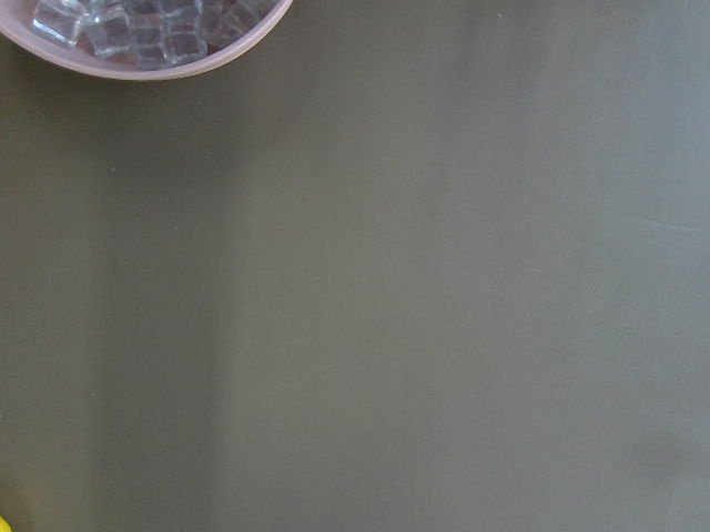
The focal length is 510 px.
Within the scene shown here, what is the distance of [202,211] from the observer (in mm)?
364

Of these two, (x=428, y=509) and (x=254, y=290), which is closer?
(x=254, y=290)

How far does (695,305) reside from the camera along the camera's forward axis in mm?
390

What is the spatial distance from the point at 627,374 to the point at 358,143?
270mm

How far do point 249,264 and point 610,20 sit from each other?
307 mm

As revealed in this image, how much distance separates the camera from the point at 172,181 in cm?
36.0

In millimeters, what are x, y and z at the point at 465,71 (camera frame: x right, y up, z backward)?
(76, 135, -358)

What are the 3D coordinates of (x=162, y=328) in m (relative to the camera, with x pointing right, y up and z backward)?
(-0.142, -0.047, -0.375)

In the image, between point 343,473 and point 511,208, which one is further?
point 343,473

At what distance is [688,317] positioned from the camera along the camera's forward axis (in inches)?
15.39

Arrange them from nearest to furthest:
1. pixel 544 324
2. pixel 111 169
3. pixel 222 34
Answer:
pixel 222 34, pixel 111 169, pixel 544 324

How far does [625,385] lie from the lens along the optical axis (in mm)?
397

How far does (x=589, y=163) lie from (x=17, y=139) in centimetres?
40.2

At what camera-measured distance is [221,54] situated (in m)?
0.26

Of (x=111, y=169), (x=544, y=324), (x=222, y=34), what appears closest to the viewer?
(x=222, y=34)

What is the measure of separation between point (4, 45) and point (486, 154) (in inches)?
13.26

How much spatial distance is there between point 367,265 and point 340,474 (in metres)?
0.17

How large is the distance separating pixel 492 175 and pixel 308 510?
0.957 feet

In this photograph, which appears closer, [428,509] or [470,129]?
[470,129]

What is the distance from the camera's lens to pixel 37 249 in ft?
1.19

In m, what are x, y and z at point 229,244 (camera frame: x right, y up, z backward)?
(-0.091, 0.014, -0.368)

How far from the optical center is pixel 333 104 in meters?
0.36

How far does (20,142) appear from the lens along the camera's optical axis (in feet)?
1.15
